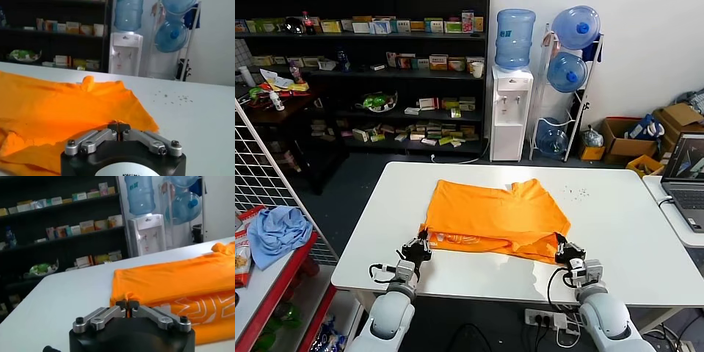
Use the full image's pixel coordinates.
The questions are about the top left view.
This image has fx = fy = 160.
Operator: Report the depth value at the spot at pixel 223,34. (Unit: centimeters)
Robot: Roughly 170.0 cm from the viewpoint.
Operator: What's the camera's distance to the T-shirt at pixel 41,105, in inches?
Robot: It's 13.9 in away.
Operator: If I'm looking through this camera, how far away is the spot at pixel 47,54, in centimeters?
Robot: The camera is 192.6 cm from the spot at pixel 47,54.
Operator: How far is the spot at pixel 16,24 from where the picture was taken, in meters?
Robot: That's 1.822 m.
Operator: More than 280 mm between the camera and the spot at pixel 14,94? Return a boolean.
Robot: True
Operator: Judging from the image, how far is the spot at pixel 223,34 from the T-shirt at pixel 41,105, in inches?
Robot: Best guess: 77.3 in.
